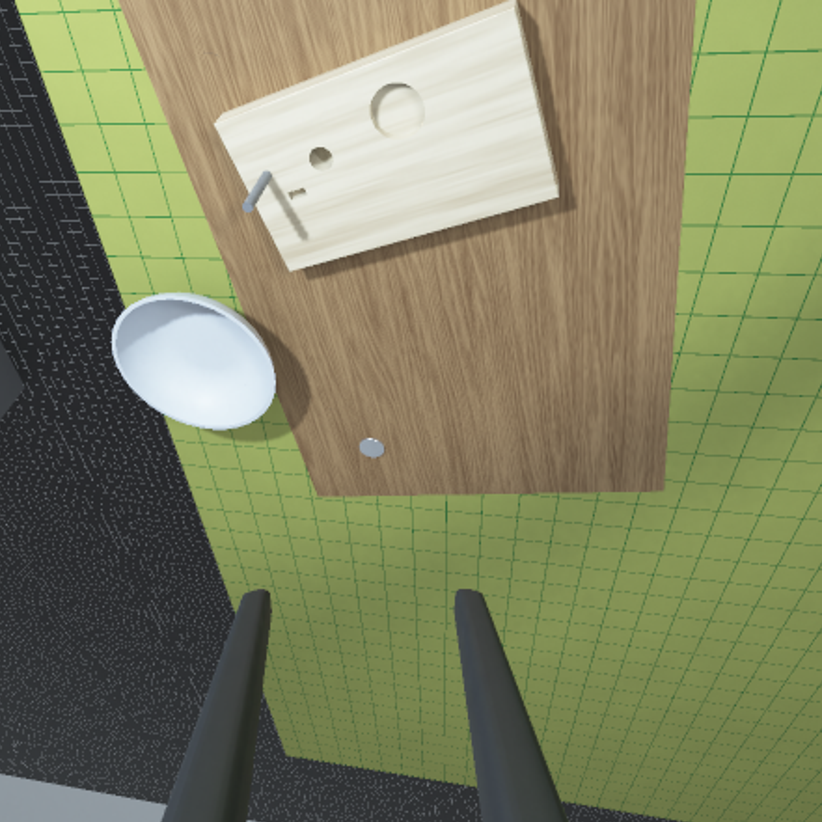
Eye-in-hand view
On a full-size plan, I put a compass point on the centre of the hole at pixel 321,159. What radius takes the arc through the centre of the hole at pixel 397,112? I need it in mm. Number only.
49
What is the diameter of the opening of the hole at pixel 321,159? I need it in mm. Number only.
13
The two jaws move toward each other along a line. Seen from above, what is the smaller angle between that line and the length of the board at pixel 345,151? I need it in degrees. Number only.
22
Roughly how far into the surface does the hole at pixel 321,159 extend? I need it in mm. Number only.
12
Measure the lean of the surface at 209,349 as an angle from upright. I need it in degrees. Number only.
90
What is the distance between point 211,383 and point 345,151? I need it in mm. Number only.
213
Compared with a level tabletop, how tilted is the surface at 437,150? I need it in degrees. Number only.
0
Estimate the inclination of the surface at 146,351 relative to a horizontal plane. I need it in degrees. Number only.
44
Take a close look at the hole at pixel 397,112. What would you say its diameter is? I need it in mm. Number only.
28
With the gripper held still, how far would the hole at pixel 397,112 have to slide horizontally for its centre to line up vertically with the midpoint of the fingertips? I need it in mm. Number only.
43
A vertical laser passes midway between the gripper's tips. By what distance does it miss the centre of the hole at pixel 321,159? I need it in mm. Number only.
91
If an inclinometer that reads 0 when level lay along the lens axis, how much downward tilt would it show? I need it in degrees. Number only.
47
